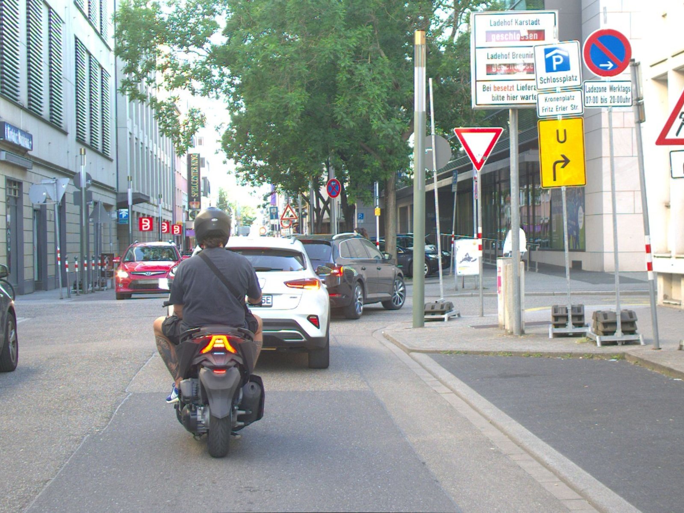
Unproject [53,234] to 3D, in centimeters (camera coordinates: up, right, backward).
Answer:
(75, -968, -4908)

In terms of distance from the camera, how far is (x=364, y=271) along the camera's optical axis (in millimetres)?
24911

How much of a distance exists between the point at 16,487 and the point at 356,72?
28.8m

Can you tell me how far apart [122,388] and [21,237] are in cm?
2790

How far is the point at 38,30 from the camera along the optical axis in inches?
1791

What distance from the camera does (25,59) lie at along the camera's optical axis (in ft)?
140

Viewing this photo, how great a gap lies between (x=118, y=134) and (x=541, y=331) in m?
50.4

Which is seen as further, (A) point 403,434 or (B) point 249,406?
(A) point 403,434

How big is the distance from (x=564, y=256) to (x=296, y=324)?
118 feet

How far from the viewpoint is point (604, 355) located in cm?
1663

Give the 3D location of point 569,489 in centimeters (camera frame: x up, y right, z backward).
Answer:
(-141, 138, -893)

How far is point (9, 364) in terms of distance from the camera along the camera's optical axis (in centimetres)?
1631

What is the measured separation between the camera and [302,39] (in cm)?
3792

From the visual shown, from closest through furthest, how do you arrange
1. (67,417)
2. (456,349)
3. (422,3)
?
(67,417)
(456,349)
(422,3)

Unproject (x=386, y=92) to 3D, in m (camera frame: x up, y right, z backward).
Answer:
(4.16, 1.14, -37.45)

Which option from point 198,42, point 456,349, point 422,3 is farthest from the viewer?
point 198,42

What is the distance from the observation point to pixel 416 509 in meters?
8.26

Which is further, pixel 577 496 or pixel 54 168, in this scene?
pixel 54 168

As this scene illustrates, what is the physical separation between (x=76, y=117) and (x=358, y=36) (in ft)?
63.9

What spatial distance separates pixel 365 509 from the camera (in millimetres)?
8271

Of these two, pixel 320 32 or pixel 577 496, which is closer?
pixel 577 496

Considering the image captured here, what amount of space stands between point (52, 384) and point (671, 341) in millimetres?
7601

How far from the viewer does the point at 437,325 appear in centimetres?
2269
